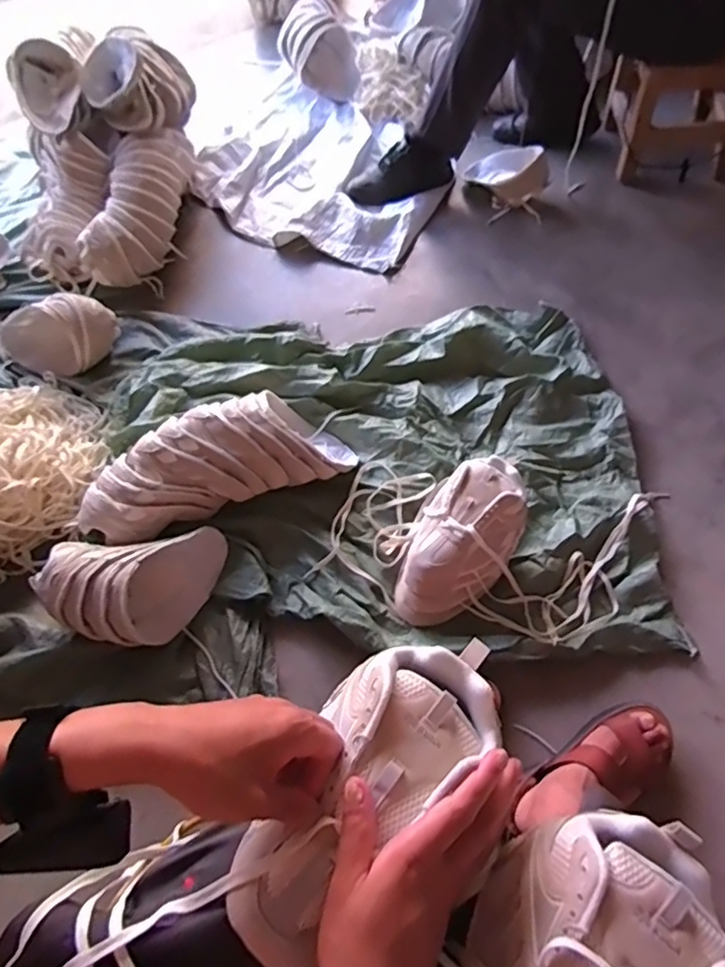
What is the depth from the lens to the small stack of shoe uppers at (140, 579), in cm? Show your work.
Opposite edges: (29, 579), (226, 558)
True size across the view ~ 31.6 cm
Apparent size = sqrt((226 - 29)**2 + (579 - 558)**2) = 198 px
Focal length ~ 590 px
Depth = focal length * true size / apparent size = 590 * 31.6 / 198 = 94.2 cm
